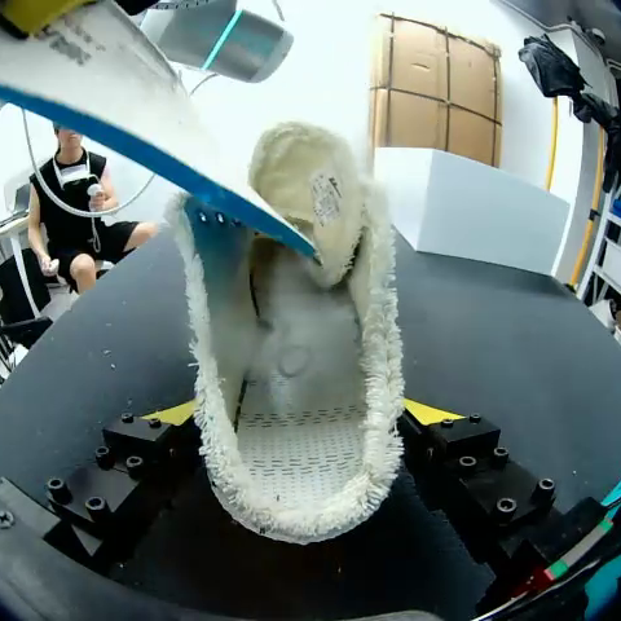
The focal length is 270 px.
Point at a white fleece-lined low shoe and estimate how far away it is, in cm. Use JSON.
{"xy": [296, 387], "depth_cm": 12.9}
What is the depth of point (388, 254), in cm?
10.1
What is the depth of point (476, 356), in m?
0.170
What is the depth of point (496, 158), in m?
1.137
